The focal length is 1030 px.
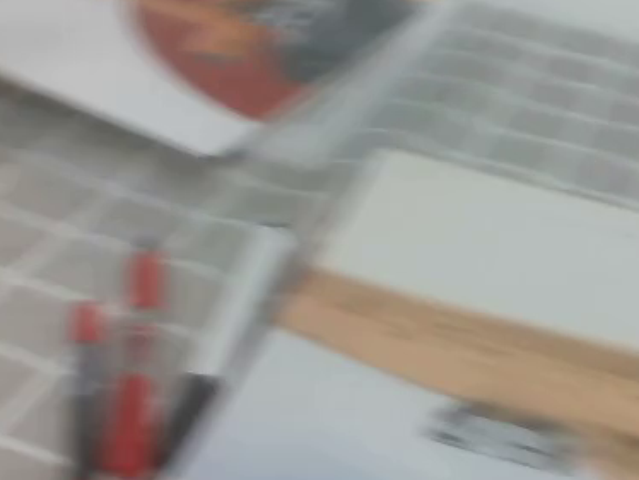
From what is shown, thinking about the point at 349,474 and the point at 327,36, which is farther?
the point at 327,36

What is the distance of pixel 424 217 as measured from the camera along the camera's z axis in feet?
1.56

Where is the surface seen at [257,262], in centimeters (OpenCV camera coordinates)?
(-2.7, 1.0, 45.5)

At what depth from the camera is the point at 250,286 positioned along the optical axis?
1.445 feet

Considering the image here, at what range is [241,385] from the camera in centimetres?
37.5

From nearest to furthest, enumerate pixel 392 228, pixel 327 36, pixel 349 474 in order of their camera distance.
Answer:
pixel 349 474, pixel 392 228, pixel 327 36

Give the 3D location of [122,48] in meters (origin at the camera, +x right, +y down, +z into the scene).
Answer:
(-0.105, -0.102, 0.567)

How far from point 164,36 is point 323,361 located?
0.870 ft

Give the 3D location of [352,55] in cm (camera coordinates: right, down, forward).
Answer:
(1.9, -10.7, 60.5)

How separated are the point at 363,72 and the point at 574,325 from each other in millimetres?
250

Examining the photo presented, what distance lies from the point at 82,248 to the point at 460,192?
17.7 cm

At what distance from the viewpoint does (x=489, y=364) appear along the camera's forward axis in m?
0.39

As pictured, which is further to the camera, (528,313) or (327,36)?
(327,36)

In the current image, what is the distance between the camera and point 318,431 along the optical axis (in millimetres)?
358

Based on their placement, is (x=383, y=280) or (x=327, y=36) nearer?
(x=383, y=280)

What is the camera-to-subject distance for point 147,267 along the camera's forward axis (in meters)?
0.46

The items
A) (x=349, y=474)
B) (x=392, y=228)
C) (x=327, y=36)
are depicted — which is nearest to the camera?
(x=349, y=474)

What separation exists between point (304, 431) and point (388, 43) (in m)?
0.34

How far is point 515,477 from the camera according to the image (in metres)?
0.35

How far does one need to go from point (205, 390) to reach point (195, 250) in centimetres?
10.6

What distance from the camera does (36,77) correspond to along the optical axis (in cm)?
53.2

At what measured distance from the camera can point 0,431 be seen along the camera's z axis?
0.38 metres

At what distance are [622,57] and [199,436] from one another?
45.1 centimetres
